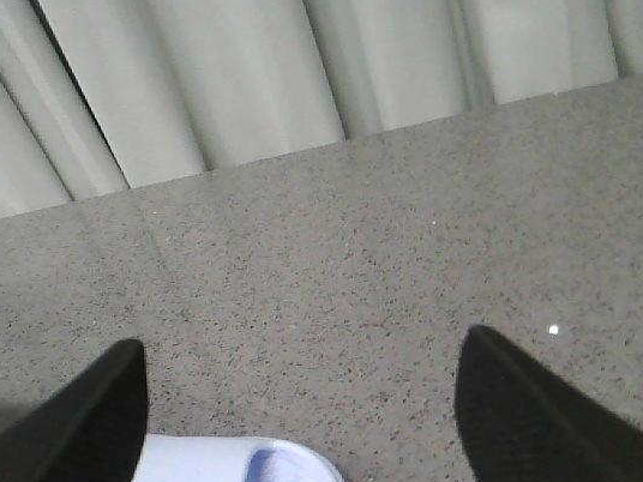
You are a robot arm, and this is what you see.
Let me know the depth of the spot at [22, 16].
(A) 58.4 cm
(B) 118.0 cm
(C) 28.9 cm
A
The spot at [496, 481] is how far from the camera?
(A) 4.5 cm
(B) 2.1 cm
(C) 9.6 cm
C
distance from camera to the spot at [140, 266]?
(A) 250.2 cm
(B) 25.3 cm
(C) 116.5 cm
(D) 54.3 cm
D
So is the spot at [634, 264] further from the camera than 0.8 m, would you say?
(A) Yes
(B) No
B
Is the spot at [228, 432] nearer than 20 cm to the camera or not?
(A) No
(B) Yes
A
